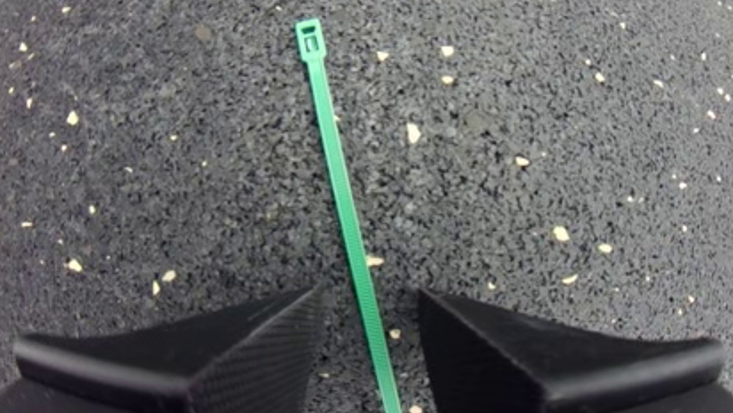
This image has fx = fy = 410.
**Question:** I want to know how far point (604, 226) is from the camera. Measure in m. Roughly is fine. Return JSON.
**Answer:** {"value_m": 0.12}

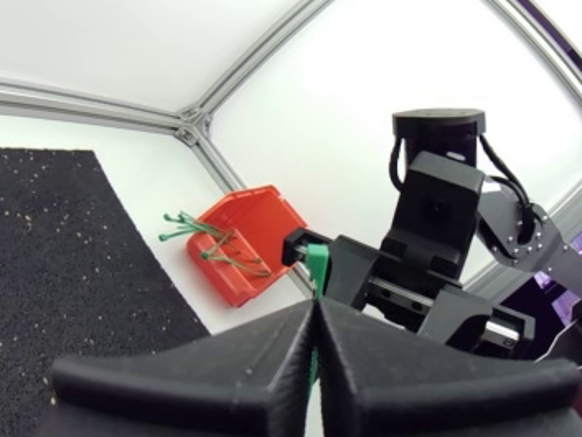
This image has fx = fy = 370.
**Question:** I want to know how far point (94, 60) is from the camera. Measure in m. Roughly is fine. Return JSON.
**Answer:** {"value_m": 0.53}

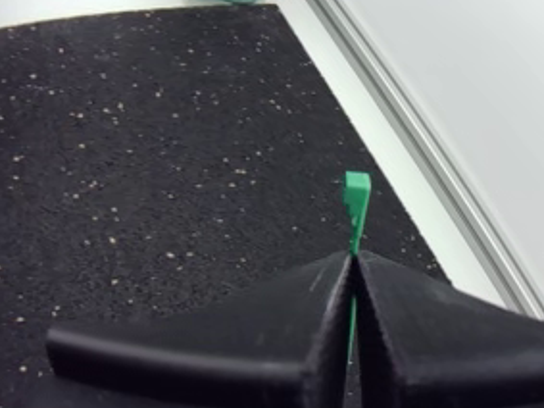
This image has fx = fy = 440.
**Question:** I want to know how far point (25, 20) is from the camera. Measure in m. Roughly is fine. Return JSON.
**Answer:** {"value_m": 0.49}

